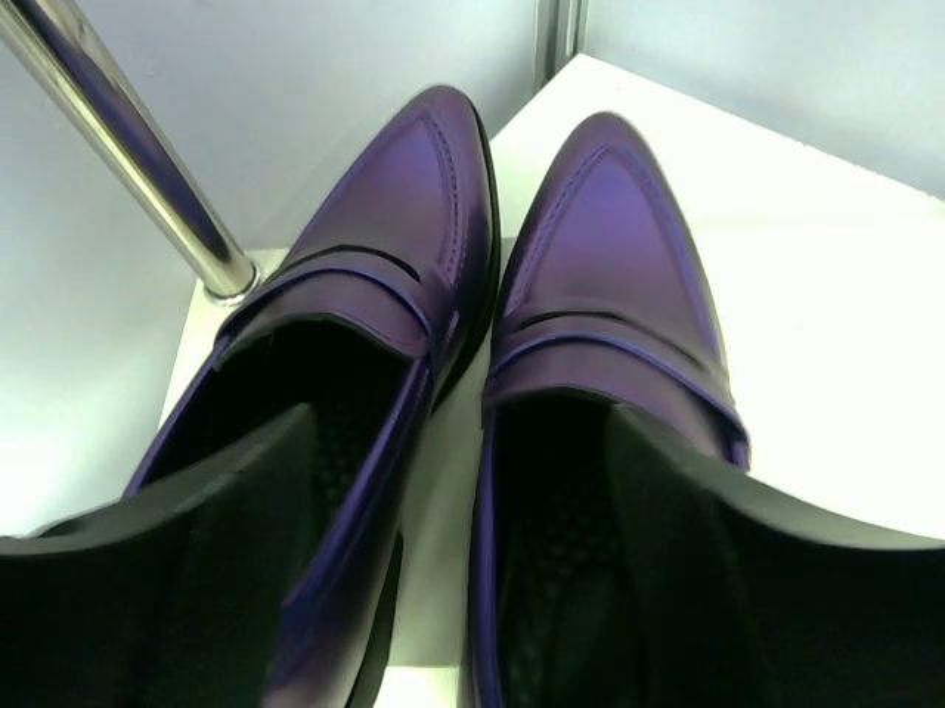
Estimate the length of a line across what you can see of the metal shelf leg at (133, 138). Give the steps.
True span ~ 2.2 cm
Edge pixels: (105, 162), (154, 122)
Span in pixels = sqrt((154 - 105)**2 + (162 - 122)**2) = 63 px
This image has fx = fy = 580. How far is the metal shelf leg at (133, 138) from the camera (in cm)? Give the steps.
Distance from the camera = focal length * true span / span in pixels = 580 * 2.2 / 63 = 20.3 cm
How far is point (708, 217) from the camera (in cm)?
36.3
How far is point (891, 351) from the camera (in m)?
0.27
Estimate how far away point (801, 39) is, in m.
0.36
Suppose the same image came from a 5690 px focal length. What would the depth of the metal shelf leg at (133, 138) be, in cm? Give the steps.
Distance from the camera = focal length * true span / span in pixels = 5690 * 2.2 / 63 = 198.7 cm
